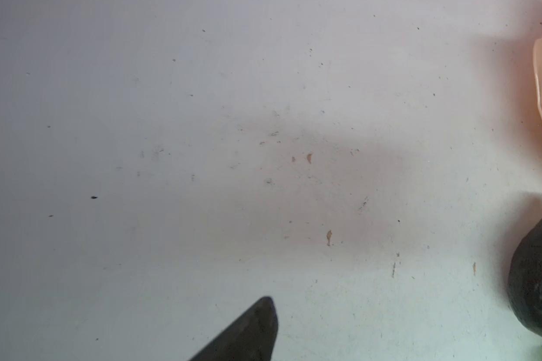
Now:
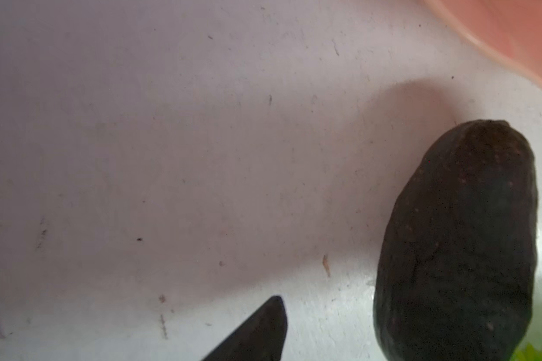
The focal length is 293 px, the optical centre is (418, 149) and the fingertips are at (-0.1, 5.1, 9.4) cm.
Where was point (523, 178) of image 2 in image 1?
out of view
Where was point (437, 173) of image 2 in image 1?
out of view
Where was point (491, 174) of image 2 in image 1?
out of view
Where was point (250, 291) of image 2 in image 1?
[437, 267]
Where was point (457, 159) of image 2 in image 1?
out of view
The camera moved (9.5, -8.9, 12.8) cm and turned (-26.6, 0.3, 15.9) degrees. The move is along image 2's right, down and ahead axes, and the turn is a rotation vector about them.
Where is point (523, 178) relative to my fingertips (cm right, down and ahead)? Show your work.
Match in image 1: out of view, so can't triangulate
Estimated depth ≈ 9.7 cm
Right of the camera = (x − centre x) × depth ÷ focal length = (523 − 418) × 9.7 ÷ 293 = 3.5 cm
Down from the camera = (y − centre y) × depth ÷ focal length = (178 − 149) × 9.7 ÷ 293 = 1.0 cm
Offset = (right, down, depth) − fingertips = (3.5, 1.0, 9.7) − (-0.1, 5.1, 9.4) = (3.6, -4.1, 0.3) cm
Would the fingertips close on that exact spot? no
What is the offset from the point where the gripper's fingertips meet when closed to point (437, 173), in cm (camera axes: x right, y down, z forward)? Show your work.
Match in image 1: out of view, so can't triangulate
Estimated depth ≈ 9.8 cm
Right of the camera = (x − centre x) × depth ÷ focal length = (437 − 418) × 9.8 ÷ 293 = 0.6 cm
Down from the camera = (y − centre y) × depth ÷ focal length = (173 − 149) × 9.8 ÷ 293 = 0.8 cm
Offset = (right, down, depth) − fingertips = (0.6, 0.8, 9.8) − (-0.1, 5.1, 9.4) = (0.7, -4.3, 0.4) cm
Would the fingertips close on that exact spot? no
